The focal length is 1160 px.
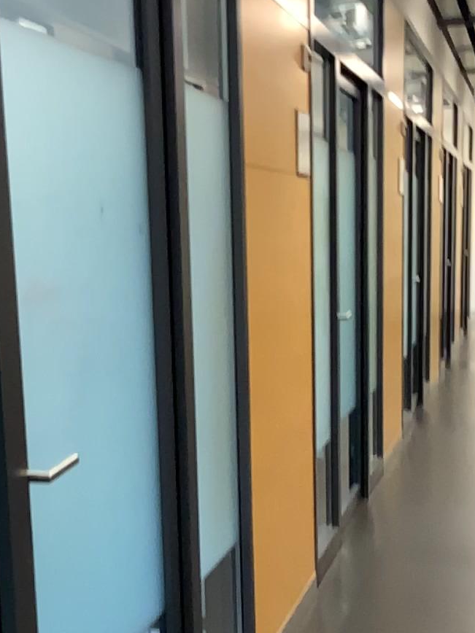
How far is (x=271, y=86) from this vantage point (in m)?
3.73

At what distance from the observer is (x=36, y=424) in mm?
2004

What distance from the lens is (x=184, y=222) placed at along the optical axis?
2729 millimetres

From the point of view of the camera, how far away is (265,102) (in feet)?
11.9

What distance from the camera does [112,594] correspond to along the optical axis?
8.02ft

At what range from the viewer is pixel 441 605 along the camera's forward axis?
420 centimetres

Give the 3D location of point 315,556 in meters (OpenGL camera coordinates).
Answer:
(0.31, -0.95, -4.56)

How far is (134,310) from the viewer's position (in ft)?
8.45

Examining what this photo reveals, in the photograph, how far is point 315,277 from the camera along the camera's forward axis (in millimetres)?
4401

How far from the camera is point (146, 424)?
8.67ft

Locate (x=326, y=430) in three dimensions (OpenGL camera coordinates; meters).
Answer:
(0.36, -0.46, -4.64)
